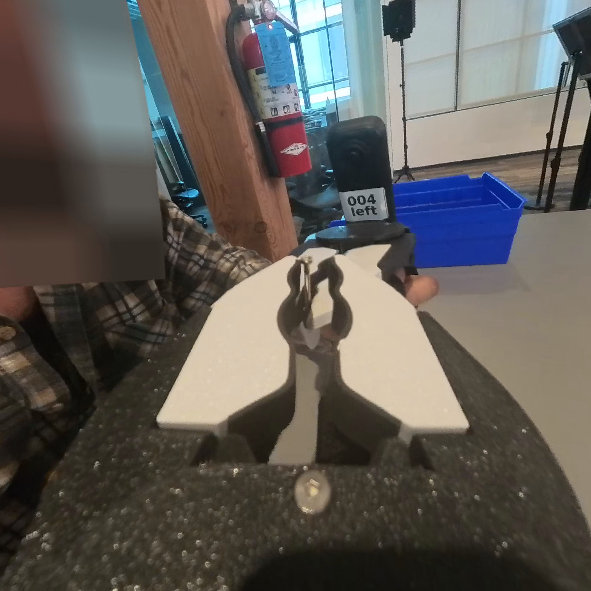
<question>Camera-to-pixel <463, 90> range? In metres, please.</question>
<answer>3.96 metres.</answer>
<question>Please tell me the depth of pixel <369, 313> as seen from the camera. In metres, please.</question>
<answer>0.09 metres.</answer>
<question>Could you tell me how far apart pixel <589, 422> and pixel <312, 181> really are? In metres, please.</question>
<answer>2.78 metres.</answer>
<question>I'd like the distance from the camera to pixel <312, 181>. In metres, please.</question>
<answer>2.76 metres.</answer>
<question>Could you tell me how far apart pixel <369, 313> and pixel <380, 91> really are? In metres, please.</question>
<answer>4.95 metres.</answer>
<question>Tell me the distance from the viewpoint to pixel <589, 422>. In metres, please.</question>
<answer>0.23 metres.</answer>
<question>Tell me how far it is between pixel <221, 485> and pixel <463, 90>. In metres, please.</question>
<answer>5.43 metres.</answer>
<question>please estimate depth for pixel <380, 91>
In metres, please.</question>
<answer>3.97 metres.</answer>
